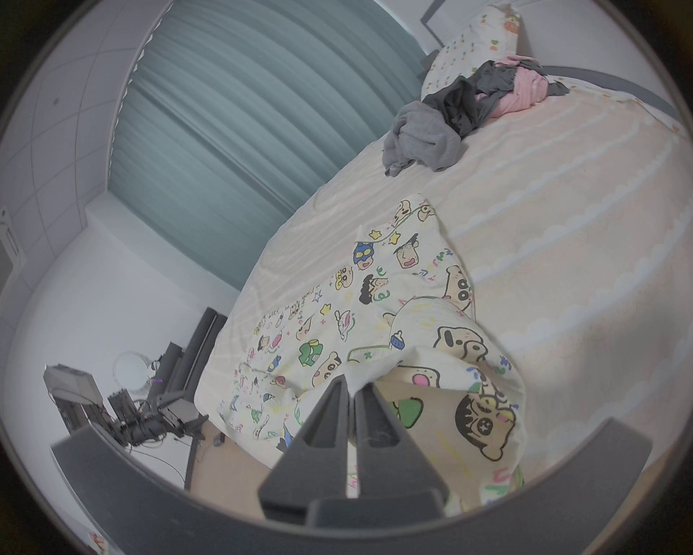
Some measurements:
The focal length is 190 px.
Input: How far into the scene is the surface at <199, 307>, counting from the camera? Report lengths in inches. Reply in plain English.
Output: The camera is separated from the surface at <199, 307> by 81.0 inches.
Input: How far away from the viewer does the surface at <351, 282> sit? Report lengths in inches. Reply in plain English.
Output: Relative to the camera, the surface at <351, 282> sits at a depth of 12.0 inches.
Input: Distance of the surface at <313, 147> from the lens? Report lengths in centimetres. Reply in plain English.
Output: The distance from the camera to the surface at <313, 147> is 128.6 centimetres.
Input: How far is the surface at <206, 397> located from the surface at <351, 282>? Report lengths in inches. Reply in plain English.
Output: The 3D distance between the surface at <206, 397> and the surface at <351, 282> comes to 31.9 inches.
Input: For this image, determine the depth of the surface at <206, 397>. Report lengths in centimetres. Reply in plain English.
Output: The surface at <206, 397> lies at roughly 57.9 centimetres from the camera.
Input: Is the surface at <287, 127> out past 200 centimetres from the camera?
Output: no
